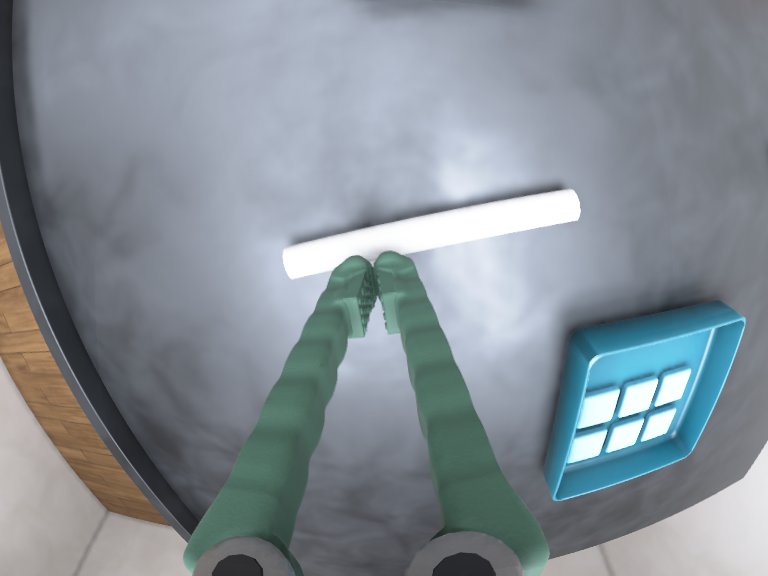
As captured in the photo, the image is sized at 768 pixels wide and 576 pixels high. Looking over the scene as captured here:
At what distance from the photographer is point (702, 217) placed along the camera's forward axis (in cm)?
18.9

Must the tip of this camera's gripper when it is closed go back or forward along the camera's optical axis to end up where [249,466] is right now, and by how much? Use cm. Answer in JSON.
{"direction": "back", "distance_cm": 10.5}

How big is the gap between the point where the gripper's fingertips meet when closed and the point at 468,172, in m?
0.076

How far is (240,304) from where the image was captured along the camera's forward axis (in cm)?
21.7

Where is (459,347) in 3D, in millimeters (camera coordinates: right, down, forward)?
(48, 38, 229)

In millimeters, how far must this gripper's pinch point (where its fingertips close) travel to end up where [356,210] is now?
44

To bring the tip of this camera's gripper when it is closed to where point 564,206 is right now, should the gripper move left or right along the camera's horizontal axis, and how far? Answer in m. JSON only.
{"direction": "right", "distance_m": 0.099}

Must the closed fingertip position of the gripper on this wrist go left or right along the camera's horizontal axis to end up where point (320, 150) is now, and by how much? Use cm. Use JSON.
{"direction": "left", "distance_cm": 2.9}

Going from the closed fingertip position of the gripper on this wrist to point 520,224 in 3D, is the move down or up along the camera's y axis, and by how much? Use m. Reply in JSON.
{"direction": "up", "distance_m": 0.029}

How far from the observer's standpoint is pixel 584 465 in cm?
27.8

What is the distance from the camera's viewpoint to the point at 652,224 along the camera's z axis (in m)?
0.193

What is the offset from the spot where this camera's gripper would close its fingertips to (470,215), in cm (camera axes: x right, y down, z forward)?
(4.8, -3.3, 0.6)

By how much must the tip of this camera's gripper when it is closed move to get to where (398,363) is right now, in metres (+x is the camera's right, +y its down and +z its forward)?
(0.013, 0.052, 0.061)

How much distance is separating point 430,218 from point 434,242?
1.2cm

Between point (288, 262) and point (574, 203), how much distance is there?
154mm

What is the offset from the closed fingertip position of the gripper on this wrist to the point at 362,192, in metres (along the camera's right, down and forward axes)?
(-0.007, -0.047, 0.017)

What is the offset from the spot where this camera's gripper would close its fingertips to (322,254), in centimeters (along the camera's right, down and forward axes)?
(-2.7, -1.3, 1.2)

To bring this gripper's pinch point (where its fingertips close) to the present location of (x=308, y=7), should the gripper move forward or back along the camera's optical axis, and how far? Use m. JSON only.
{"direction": "back", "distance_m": 0.025}

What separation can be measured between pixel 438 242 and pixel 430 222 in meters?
0.011

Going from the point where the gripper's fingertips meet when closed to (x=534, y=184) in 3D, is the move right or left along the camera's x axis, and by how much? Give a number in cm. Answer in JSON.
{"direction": "right", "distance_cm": 8.7}
